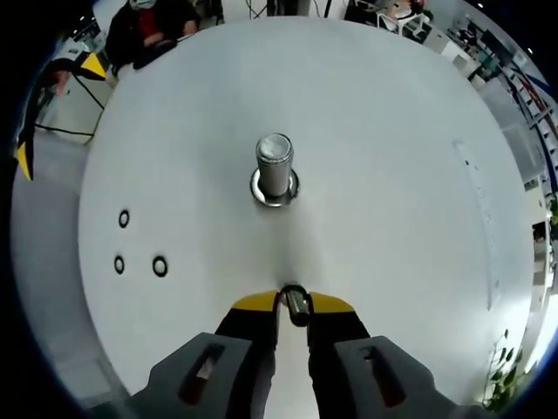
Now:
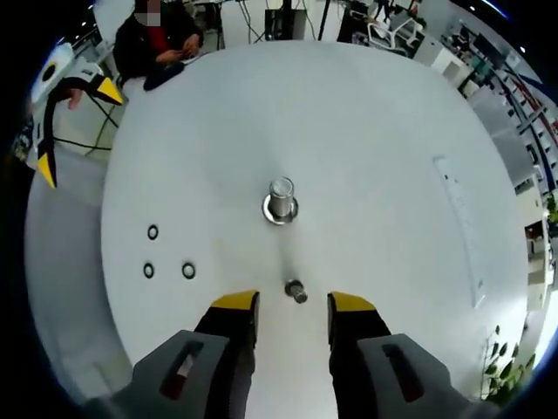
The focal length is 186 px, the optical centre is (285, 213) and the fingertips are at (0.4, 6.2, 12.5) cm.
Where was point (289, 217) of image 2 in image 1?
[286, 197]
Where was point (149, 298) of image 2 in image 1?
[120, 295]
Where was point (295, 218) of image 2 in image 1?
[294, 199]
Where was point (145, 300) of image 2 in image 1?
[116, 298]
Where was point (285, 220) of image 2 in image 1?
[281, 201]
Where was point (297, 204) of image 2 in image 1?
[298, 181]
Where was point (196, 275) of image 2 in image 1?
[168, 272]
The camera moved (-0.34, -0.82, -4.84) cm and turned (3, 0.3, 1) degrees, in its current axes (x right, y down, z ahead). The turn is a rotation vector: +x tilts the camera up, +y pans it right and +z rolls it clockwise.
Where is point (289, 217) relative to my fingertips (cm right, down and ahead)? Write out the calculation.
Same point in image 1: (286, 197)
Lens distortion: small
Without the rotation = (286, 197) rotated by (-3, -0.3, -1) degrees = (285, 207)
Shift in y = 207 - 217 = -10 px
Pixels from centre = 207 - 213 = -6 px
Depth = (focal length * move down - pixels from centre * move ahead) / shift = (186 * (-0.82) - (-6) * (-4.84)) / (-10) = (-152.52 - 29.04) / (-10) = -181.56 / (-10) = 18.2 cm
Right of the camera = (x - centre x) * depth / focal length = (289 - 285) * 18.2 / 186 = 0.4 cm
Down from the camera = (y - centre y) * depth / focal length = (217 - 213) * 18.2 / 186 = 0.4 cm
Offset = (right, down, depth) - fingertips = (0.4, 0.4, 18.2) - (0.4, 6.2, 12.5) = (0.0, -5.8, 5.7) cm
Would closing now pinch that exact spot? no
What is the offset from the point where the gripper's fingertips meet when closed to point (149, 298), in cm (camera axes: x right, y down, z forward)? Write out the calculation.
Same point in image 1: (120, 295)
Lens distortion: too large to triangulate
Depth: about 16.2 cm
Right of the camera: about -16.4 cm
Down from the camera: about 10.2 cm
Offset = (right, down, depth) - fingertips = (-16.4, 10.2, 16.2) - (0.4, 6.2, 12.5) = (-16.8, 4.0, 3.7) cm
Would closing now pinch that exact spot? no
